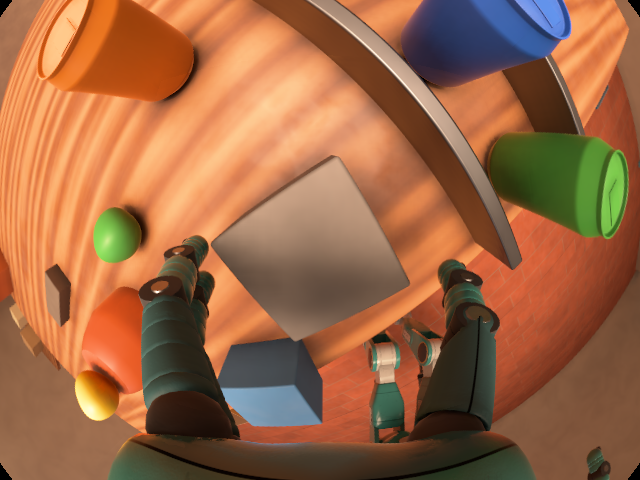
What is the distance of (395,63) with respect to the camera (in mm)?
85

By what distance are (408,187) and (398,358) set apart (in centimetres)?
71.7

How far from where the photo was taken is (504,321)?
1245 mm

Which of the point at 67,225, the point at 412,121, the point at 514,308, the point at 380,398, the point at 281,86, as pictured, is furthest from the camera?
the point at 514,308

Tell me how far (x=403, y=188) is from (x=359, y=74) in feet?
0.281

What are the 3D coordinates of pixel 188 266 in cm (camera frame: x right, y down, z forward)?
(-5.6, 1.1, 9.0)

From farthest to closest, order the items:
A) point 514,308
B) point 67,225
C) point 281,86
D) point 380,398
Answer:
point 514,308 > point 380,398 > point 67,225 > point 281,86

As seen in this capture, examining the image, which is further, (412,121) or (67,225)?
(67,225)

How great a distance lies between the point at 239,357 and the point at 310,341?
0.237ft

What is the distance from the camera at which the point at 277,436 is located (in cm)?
185.0

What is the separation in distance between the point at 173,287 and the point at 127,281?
8.34 inches

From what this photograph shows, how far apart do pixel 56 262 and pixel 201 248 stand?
1.173 ft

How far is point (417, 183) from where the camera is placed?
0.160 metres

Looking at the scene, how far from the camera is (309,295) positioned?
125 millimetres

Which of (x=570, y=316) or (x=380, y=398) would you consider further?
(x=570, y=316)

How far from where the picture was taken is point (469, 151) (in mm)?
99

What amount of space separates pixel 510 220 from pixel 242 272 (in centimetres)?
22.6

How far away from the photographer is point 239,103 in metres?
0.140

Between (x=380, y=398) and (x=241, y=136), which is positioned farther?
(x=380, y=398)

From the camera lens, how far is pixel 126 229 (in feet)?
0.474

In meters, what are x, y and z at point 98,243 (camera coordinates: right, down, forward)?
(-0.178, 0.003, 0.130)

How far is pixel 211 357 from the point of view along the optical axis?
9.16 inches

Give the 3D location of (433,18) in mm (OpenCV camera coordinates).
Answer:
(55, -107, 68)
